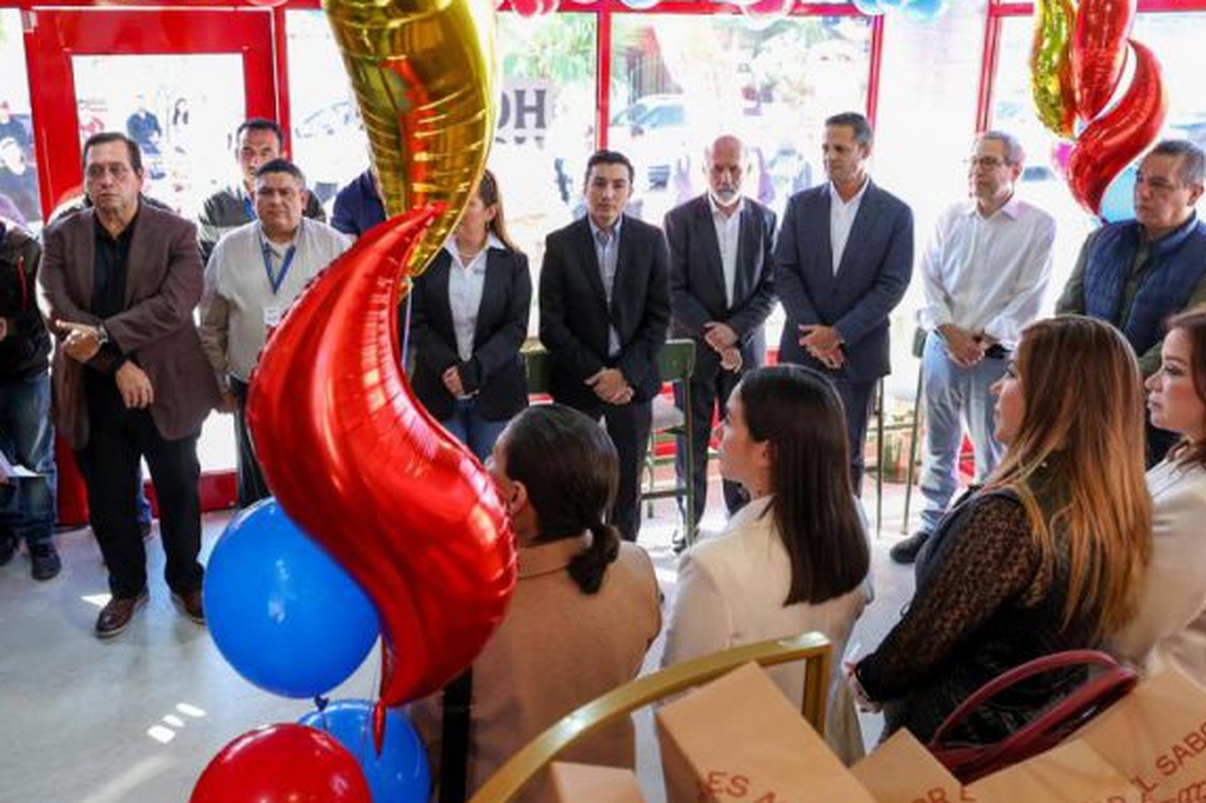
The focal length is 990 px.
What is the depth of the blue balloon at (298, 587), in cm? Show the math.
Opposite edges: (216, 539), (353, 676)
Actual size: about 24.3 cm
Size in the image = sqrt((353 - 216)^2 + (676 - 539)^2) = 194 px
Depth = focal length * actual size / size in the image = 990 * 24.3 / 194 = 124.0 cm
